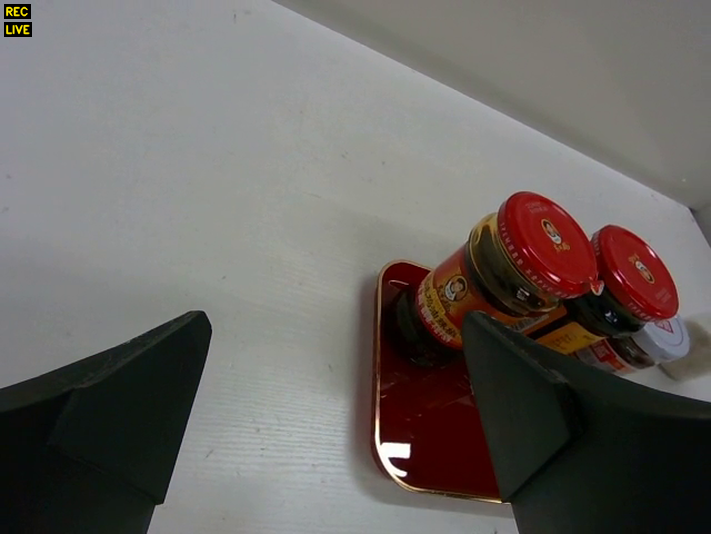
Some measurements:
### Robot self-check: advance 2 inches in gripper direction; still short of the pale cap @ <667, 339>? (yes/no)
yes

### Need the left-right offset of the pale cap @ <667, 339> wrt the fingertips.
Approximately 9.3 inches right.

